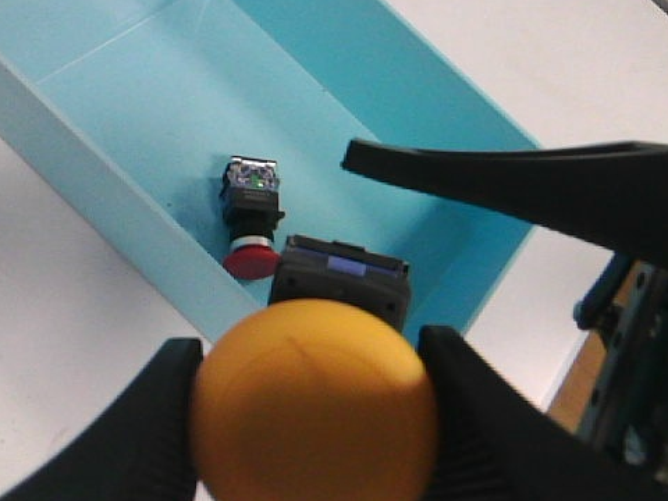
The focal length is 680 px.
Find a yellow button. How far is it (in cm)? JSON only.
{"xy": [311, 443], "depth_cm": 9.7}
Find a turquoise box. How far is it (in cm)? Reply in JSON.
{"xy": [93, 89], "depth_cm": 47.9}
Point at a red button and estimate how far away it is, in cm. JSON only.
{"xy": [252, 230], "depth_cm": 44.8}
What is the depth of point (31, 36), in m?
0.423
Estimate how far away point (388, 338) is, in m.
0.104
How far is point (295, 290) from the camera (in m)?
0.131
